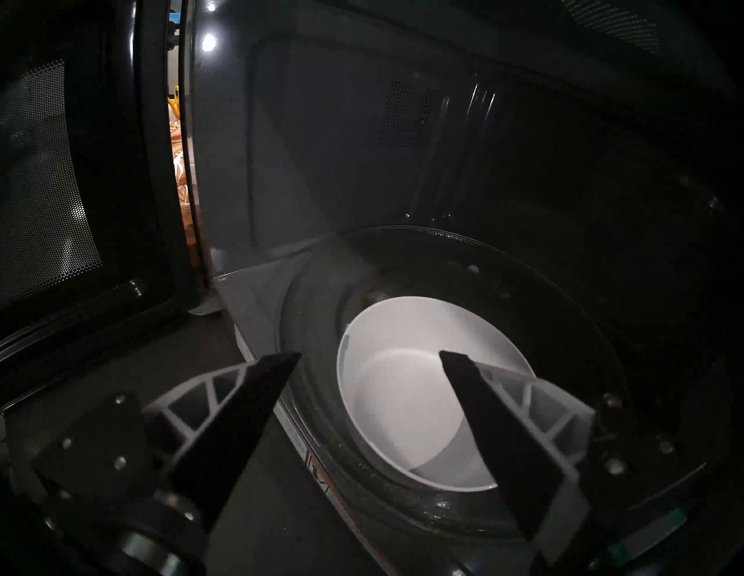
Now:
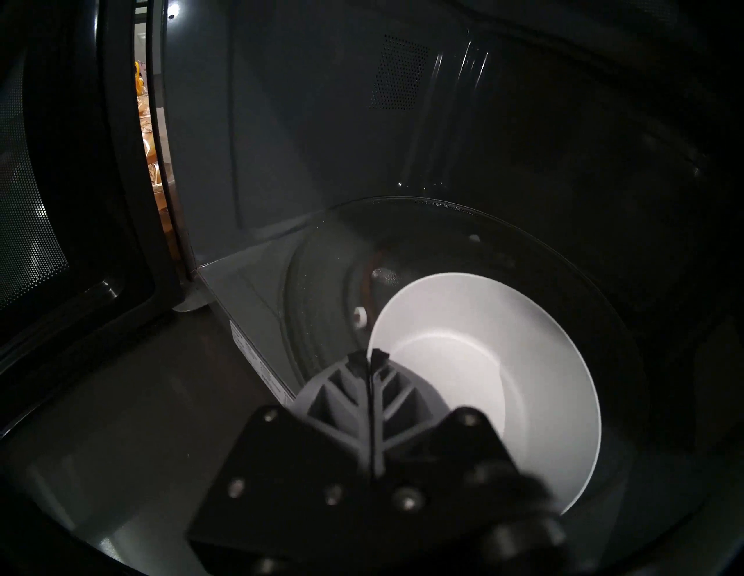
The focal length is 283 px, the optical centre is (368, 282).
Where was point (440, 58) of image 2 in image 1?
[446, 100]
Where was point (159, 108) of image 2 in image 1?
[189, 137]
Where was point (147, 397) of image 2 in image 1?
[155, 385]
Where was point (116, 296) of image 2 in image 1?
[140, 295]
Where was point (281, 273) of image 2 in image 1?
[285, 288]
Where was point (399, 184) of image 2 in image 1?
[407, 215]
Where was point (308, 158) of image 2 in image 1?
[319, 189]
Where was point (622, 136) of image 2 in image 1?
[622, 174]
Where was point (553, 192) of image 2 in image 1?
[554, 228]
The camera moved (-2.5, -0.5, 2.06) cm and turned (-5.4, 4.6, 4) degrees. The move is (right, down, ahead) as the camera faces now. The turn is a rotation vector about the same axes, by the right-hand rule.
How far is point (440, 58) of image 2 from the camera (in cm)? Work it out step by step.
Same point in image 1: (446, 100)
Lens distortion: too large to triangulate
Depth ≈ 27.3 cm
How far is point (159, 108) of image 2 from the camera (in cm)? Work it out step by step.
Same point in image 1: (189, 137)
Lens distortion: too large to triangulate
Depth ≈ 13.7 cm
